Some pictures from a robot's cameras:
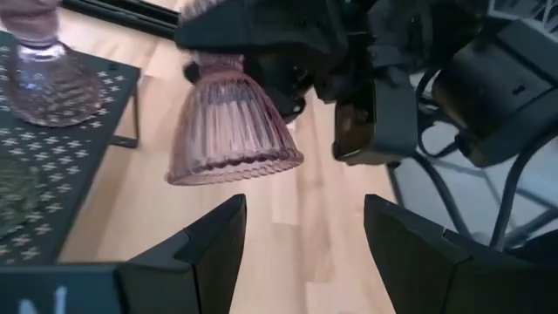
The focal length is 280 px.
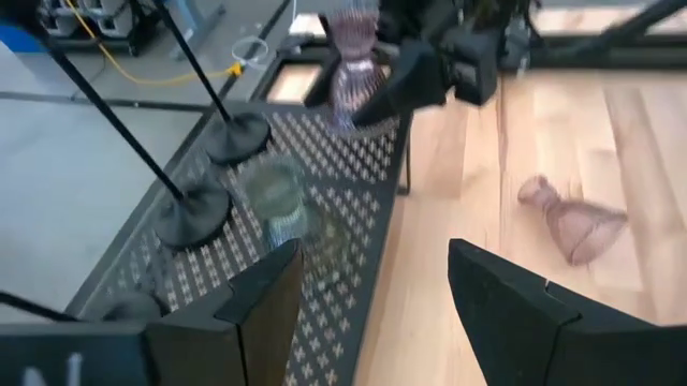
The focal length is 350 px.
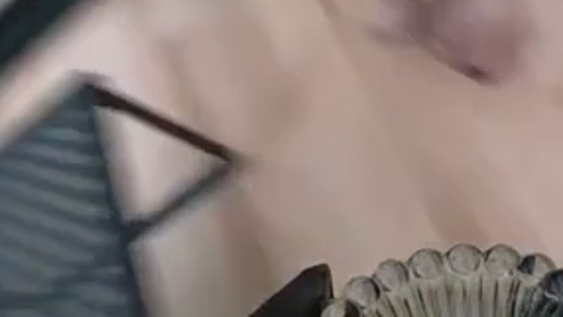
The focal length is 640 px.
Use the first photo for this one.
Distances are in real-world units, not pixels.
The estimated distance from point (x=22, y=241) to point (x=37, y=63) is 5 inches.
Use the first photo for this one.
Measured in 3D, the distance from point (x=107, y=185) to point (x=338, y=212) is 13 inches.
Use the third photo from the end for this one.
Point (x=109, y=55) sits 18 inches from the camera.
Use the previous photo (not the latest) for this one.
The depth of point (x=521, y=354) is 3 inches.
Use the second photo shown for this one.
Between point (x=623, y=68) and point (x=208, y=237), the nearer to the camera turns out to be point (x=208, y=237).
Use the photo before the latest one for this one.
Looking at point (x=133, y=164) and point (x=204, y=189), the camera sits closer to point (x=204, y=189).
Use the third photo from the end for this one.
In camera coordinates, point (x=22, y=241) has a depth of 7 inches.
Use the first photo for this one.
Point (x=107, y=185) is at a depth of 14 inches.
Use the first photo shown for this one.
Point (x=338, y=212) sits 18 inches from the camera.
